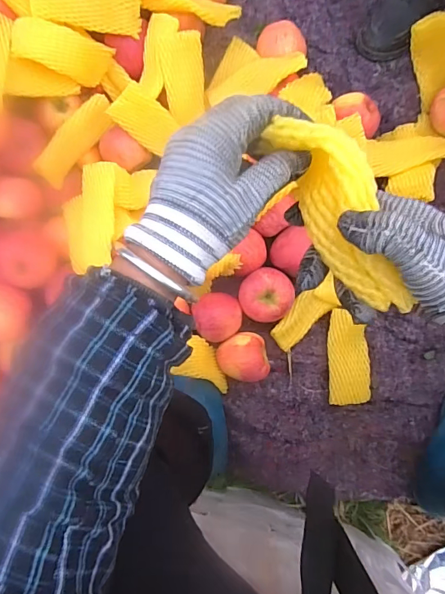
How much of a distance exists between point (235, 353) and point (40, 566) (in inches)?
18.10

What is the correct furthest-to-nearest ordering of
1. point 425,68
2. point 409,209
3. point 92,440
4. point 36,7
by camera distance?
point 425,68
point 36,7
point 409,209
point 92,440

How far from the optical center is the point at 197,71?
633 mm

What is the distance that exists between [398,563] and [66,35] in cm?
91.5

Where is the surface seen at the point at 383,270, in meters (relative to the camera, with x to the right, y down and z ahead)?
(0.095, -0.015, 0.255)

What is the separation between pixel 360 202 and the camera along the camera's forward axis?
9.64 inches

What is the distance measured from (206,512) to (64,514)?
1.645ft

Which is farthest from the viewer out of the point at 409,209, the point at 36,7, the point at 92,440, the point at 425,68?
the point at 425,68

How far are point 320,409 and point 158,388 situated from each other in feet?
1.694

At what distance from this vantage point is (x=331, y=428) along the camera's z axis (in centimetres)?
68.4

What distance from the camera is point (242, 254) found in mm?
641

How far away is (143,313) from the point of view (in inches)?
8.74

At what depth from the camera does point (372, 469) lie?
26.48 inches

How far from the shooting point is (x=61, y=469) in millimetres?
203

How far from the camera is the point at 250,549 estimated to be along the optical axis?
0.561m

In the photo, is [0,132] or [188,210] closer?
[188,210]

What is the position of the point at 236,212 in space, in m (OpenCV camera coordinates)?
(0.007, -0.046, 0.234)

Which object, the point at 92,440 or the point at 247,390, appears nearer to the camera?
the point at 92,440

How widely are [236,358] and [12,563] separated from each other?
1.525 feet

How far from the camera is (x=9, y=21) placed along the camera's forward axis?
0.576 m

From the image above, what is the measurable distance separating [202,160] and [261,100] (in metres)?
0.051

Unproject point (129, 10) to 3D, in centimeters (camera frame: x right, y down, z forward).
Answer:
(-13.7, -41.6, 62.5)

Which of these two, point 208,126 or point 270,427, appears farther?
point 270,427
